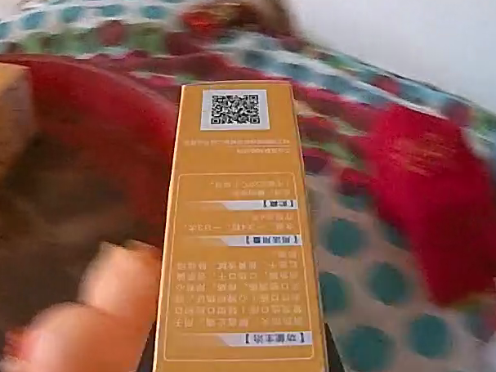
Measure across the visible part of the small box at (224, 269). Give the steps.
Real size ≈ 2.9 cm
Edges: (163, 269), (315, 269)
Size in the image = 315 - 163 = 152 px
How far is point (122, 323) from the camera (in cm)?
17.0
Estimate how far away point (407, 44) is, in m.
0.372
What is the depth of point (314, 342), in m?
0.085
